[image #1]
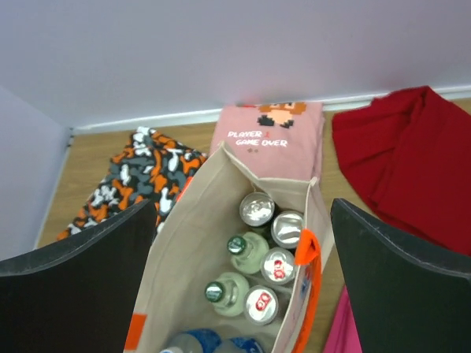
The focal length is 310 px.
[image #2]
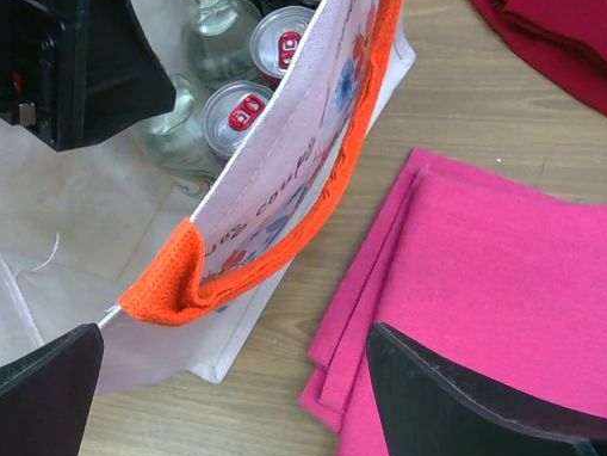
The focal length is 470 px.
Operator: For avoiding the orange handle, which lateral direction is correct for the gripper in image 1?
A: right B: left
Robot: B
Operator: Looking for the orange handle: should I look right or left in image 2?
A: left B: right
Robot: A
